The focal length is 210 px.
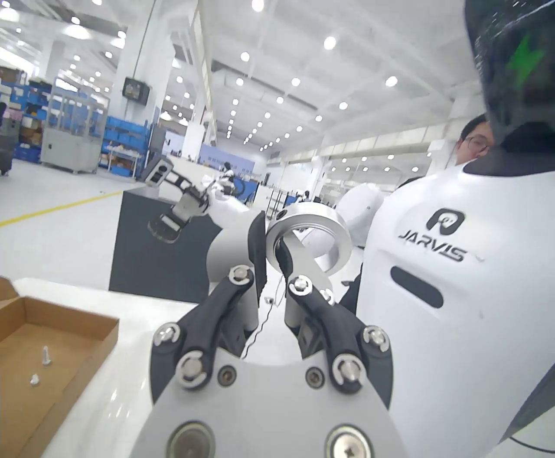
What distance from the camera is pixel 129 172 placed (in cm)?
558.2

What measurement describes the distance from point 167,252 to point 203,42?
21.698 ft

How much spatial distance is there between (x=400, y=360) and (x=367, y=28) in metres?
5.558

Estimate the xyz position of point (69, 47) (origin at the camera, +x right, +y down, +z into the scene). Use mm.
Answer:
(-4937, -4507, 4400)

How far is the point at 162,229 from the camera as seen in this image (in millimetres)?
407

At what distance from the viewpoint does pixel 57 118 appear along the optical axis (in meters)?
4.164

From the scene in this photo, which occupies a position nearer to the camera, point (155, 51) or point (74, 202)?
point (74, 202)

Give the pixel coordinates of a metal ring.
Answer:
(336, 253)

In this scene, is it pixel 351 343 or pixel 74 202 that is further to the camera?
pixel 74 202

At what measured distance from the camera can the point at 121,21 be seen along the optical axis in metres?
3.950

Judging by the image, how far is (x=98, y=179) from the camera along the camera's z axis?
15.637 feet

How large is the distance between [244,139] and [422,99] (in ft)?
16.879

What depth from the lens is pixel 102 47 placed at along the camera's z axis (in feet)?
15.016

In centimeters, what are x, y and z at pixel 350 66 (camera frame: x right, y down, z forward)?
(186.3, -384.2, 459.7)

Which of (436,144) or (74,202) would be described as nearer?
(74,202)

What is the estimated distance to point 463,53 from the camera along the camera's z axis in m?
3.381

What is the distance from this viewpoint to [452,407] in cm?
18.6

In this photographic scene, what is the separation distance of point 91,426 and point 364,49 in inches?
238.17
